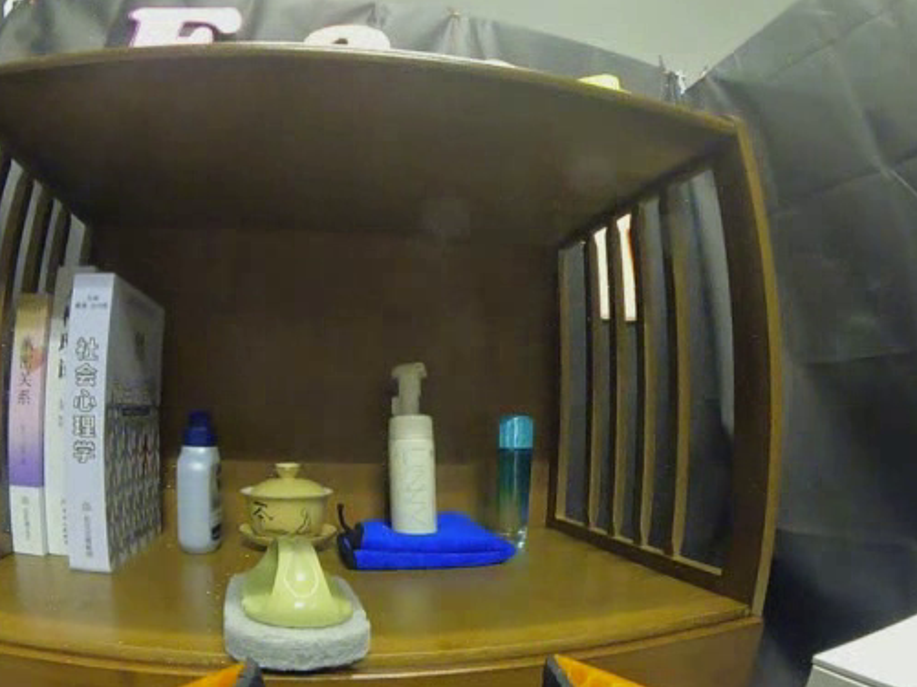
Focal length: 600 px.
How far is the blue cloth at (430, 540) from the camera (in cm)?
49.1
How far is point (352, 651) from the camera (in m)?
0.27
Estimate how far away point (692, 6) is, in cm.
123.2
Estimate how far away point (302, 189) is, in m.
0.50
